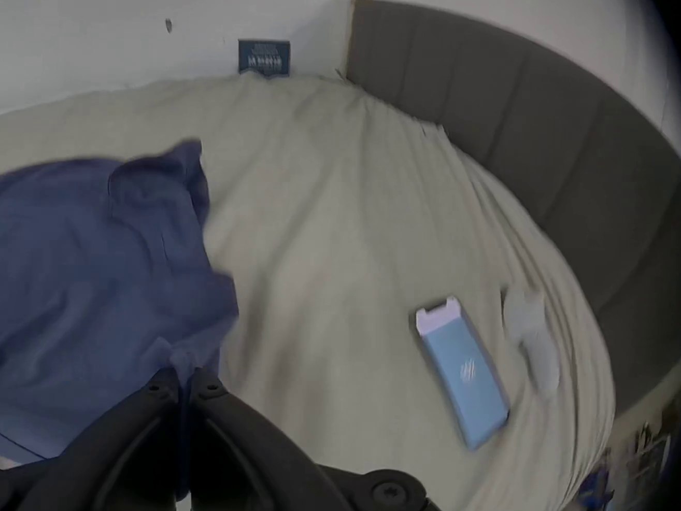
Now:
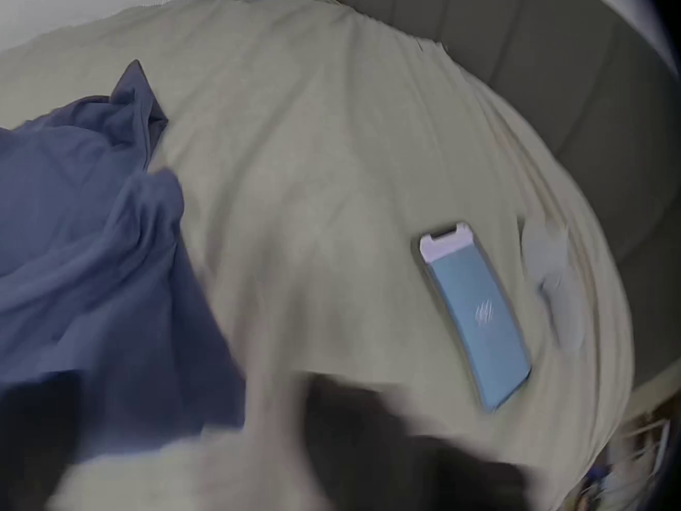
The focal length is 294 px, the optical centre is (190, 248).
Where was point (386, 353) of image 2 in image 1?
[388, 403]
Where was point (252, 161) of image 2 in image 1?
[283, 250]
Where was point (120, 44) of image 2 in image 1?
[157, 121]
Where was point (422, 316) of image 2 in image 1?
[415, 375]
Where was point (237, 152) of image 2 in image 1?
[271, 241]
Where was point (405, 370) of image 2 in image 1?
[402, 416]
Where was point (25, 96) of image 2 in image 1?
[65, 156]
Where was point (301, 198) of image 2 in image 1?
[323, 284]
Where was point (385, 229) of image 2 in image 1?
[388, 308]
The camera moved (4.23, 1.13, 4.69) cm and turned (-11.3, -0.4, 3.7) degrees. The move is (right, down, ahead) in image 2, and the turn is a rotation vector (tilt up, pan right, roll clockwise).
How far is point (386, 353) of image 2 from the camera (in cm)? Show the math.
Same point in image 1: (388, 403)
Lens distortion: too large to triangulate
Depth by eye ≈ 13.7 cm
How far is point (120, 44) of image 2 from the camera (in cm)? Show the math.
Same point in image 1: (157, 121)
Lens distortion: too large to triangulate
Depth by eye ≈ 44.7 cm
